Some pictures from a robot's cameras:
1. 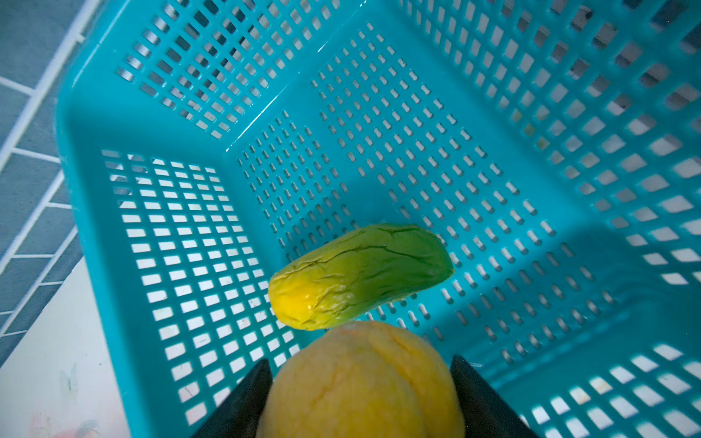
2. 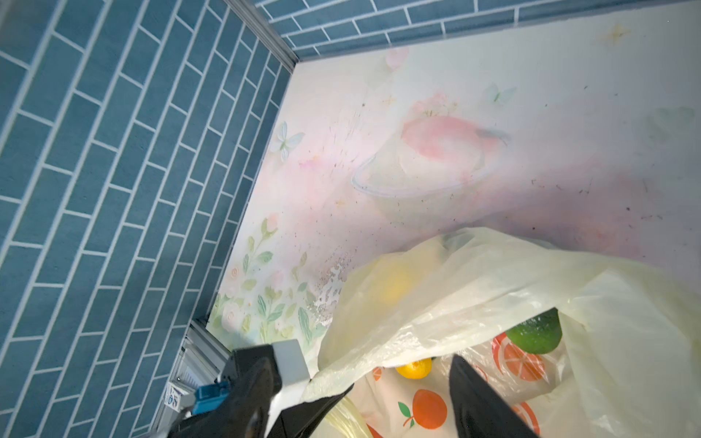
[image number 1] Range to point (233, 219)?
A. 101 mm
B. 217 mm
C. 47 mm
B
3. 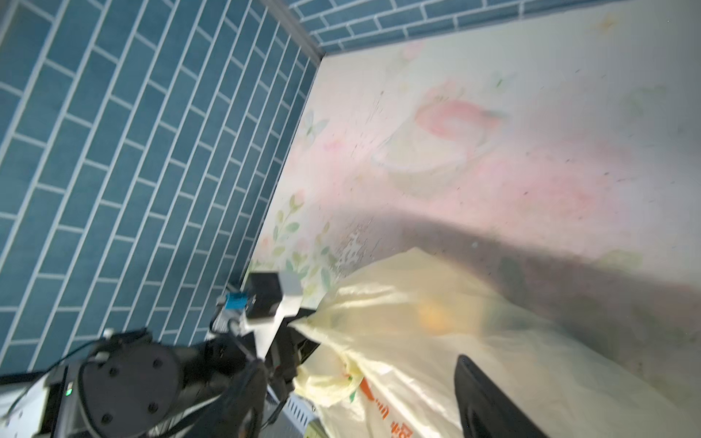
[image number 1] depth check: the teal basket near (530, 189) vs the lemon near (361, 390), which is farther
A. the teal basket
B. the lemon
A
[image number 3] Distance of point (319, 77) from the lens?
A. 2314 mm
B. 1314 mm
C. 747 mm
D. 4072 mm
C
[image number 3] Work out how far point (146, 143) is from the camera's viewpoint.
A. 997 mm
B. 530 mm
B
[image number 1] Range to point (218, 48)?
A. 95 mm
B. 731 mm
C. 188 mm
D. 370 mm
C
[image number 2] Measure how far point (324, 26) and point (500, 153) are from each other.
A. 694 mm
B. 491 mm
B
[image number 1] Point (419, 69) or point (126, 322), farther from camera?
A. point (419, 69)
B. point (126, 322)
A
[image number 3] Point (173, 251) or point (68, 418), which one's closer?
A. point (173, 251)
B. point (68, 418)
B
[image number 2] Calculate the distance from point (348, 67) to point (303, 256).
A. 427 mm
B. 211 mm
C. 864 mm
A
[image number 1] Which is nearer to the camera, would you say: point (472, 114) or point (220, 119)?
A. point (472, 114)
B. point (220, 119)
A
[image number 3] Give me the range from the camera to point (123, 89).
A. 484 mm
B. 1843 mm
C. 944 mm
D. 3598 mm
A
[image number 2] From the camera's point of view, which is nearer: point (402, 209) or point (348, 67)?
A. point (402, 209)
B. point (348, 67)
A
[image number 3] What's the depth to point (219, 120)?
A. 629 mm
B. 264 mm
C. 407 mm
A
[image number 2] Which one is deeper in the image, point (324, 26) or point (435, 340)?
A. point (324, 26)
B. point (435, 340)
A
